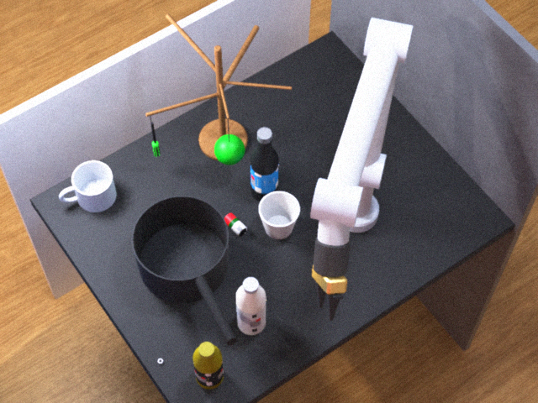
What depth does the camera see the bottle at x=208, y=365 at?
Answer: ~2.0m
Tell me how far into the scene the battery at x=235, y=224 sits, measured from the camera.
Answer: ~2.2m
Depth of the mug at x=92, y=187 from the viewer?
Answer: ~2.3m
